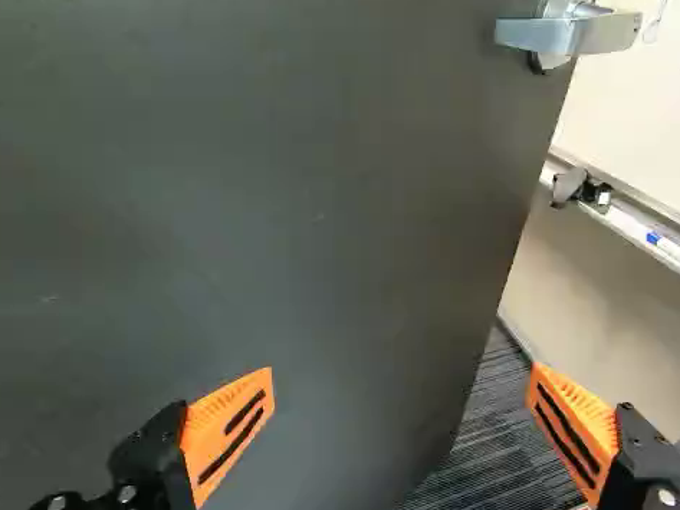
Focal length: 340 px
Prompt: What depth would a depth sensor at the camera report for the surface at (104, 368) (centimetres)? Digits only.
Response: 22.6

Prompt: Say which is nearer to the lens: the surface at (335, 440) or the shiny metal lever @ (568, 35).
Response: shiny metal lever @ (568, 35)

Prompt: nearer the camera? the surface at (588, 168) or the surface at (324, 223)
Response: surface at (324, 223)

